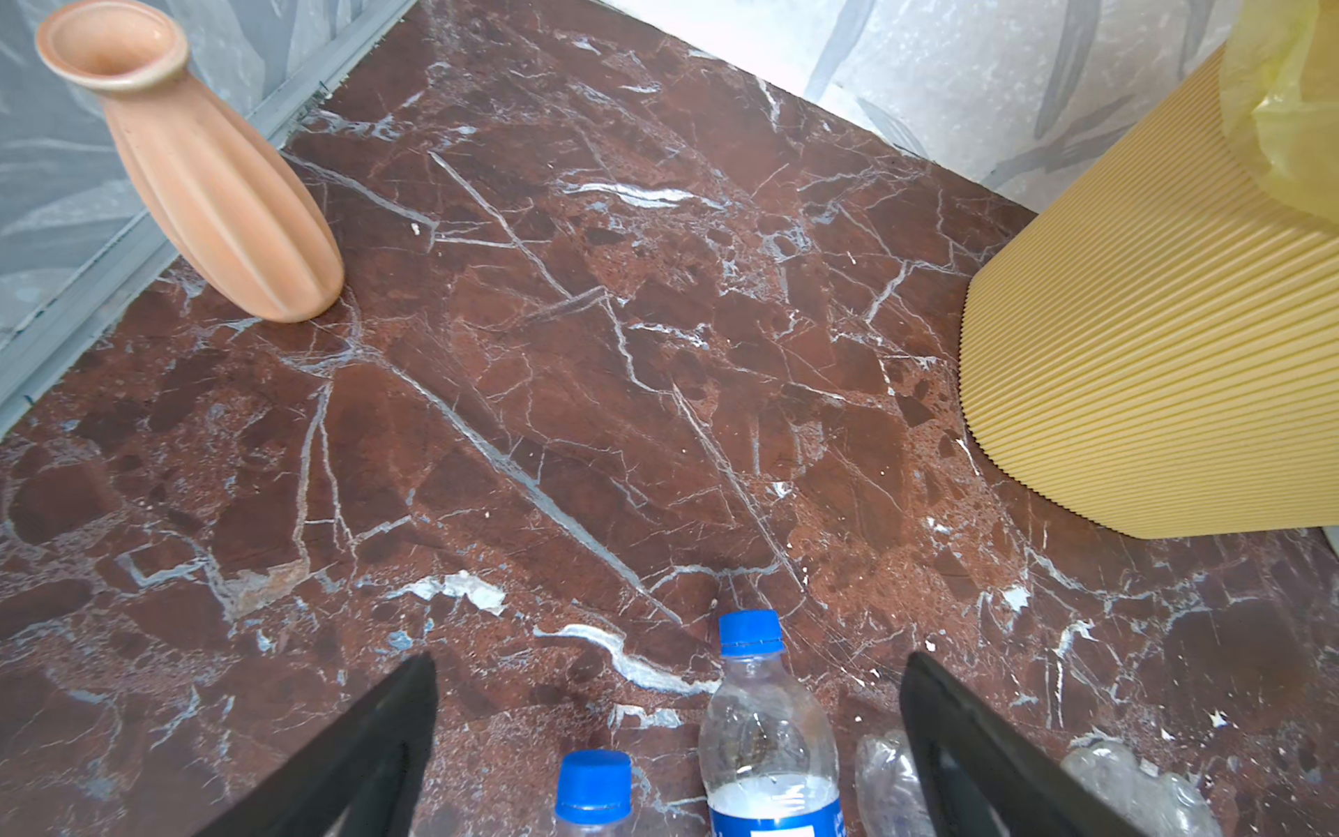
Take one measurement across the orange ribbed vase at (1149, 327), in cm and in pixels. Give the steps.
Real size ≈ 25.4 cm
Opposite edges: (1149, 114), (1149, 537)
Size in pixels = 537 − 114 = 423 px
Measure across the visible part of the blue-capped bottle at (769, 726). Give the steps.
Real size ≈ 5.8 cm
Opposite edges: (699, 735), (827, 719)
Size in pixels = √((827 − 699)² + (735 − 719)²) = 129 px
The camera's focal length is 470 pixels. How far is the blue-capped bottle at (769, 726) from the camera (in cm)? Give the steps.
Depth = focal length × real size / size in pixels = 470 × 5.8 / 129 = 21.1 cm
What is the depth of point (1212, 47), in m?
0.364
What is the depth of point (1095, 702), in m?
0.296
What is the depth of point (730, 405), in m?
0.310
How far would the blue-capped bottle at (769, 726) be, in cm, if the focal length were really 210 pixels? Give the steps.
Depth = focal length × real size / size in pixels = 210 × 5.8 / 129 = 9.4 cm
